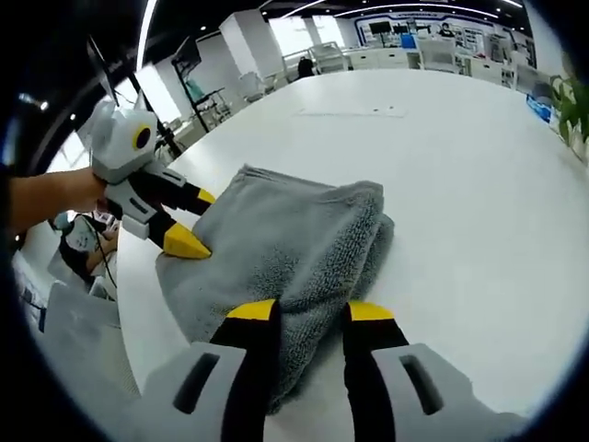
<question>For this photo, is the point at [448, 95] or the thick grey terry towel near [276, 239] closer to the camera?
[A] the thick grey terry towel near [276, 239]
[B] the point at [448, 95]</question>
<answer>A</answer>
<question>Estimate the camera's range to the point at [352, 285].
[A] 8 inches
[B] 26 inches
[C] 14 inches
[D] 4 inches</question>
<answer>D</answer>
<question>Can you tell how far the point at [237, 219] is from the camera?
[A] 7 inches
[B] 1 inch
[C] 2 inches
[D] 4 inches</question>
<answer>A</answer>
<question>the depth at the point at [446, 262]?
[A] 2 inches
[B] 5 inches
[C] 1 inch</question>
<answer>B</answer>
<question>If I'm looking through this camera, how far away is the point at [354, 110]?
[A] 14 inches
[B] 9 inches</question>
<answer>A</answer>
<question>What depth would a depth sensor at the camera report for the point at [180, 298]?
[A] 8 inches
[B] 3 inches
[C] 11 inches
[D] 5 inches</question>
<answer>D</answer>
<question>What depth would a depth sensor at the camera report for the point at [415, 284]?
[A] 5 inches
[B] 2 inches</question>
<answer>A</answer>
